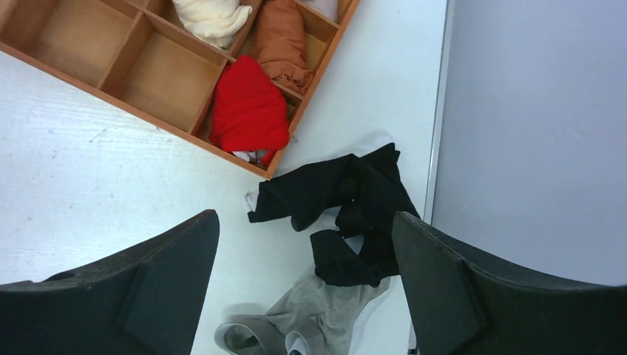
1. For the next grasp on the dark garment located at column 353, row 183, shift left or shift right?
For the dark garment located at column 353, row 183, it's right.
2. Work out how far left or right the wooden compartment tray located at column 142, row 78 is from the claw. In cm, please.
17.2 centimeters left, roughly.
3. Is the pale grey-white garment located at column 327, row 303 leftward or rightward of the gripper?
Right.
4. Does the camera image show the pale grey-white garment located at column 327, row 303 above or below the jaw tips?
The pale grey-white garment located at column 327, row 303 appears below the jaw tips in the camera image.
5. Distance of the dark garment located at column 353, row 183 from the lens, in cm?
35.5 centimeters or so.
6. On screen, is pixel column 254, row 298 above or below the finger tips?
In the frame, pixel column 254, row 298 is below the finger tips.
